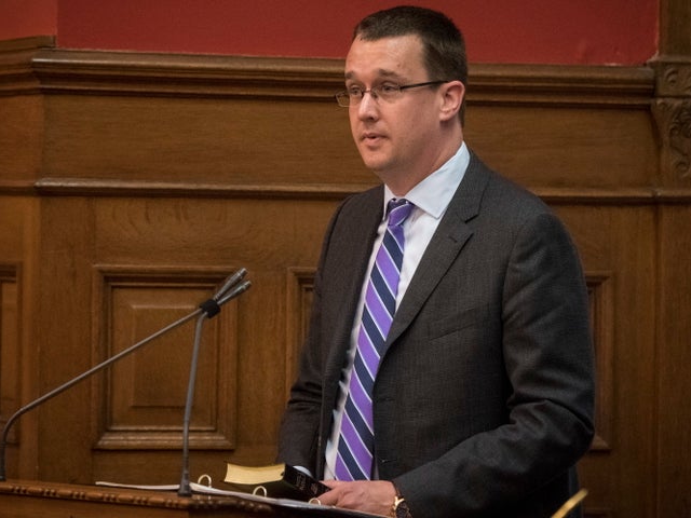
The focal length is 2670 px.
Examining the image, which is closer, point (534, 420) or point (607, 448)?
point (534, 420)

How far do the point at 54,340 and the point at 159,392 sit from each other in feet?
1.14

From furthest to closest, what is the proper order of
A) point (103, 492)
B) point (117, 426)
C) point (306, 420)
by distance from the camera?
point (117, 426) → point (306, 420) → point (103, 492)

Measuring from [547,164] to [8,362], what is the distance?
5.45 feet

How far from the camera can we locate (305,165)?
7629 mm

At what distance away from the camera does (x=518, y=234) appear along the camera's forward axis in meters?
5.24

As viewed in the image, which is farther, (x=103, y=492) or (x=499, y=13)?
(x=499, y=13)

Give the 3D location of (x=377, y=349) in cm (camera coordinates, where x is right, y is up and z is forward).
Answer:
(7, -18, 546)

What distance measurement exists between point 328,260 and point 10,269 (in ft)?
6.33

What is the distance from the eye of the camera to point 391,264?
5.57 meters

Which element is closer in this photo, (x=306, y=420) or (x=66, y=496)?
(x=66, y=496)

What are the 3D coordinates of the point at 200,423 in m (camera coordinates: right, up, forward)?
(-0.41, -0.47, 7.60)

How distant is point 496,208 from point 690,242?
242cm

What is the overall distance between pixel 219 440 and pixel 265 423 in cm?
14

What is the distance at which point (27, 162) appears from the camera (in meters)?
7.55

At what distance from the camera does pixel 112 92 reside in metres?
7.51

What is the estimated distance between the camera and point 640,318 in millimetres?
7736

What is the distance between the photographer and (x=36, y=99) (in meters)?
7.51

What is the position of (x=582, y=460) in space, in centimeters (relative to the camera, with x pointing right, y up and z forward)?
(69, -58, 773)

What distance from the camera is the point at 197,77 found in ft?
24.6

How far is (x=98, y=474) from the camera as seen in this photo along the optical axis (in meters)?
7.53

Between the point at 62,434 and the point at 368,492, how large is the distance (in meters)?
2.54

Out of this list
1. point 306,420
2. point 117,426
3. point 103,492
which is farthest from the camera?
point 117,426
